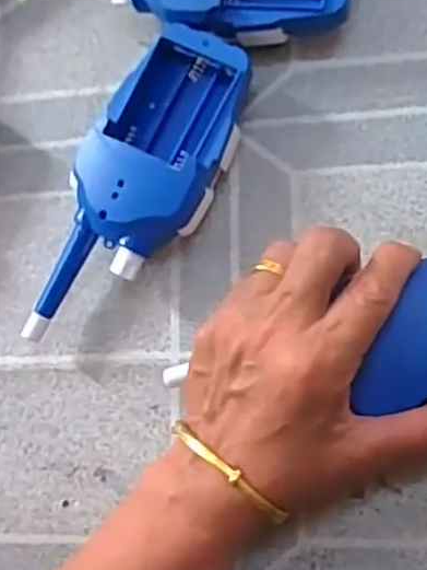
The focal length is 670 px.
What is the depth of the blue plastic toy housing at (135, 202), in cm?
32.5
